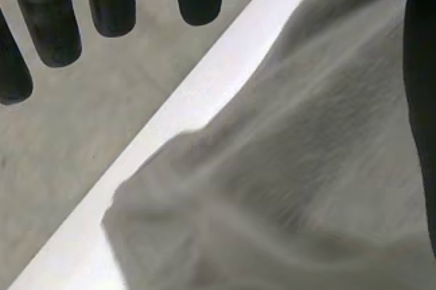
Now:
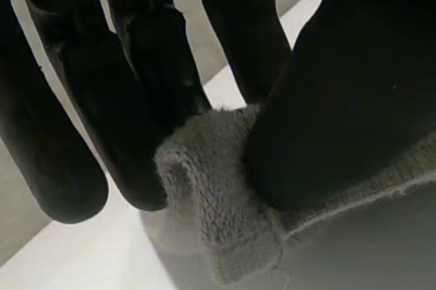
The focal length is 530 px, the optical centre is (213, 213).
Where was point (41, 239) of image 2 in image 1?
out of view
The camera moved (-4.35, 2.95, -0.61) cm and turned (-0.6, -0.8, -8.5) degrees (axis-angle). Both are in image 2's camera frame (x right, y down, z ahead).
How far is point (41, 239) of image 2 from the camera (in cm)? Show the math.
In image 1: out of view, so can't triangulate
Depth: about 63.1 cm
